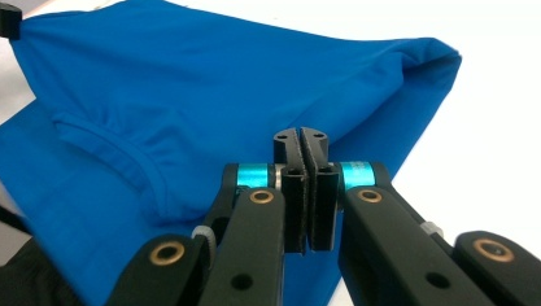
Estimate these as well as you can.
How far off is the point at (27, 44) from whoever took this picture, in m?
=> 0.271 m
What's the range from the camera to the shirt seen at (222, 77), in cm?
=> 25.0 cm
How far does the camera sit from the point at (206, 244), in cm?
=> 6.2 cm
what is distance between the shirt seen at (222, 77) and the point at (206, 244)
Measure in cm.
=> 20.9 cm
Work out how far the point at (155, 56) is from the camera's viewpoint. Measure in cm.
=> 26.5 cm
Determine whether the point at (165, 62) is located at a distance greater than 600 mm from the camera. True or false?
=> false
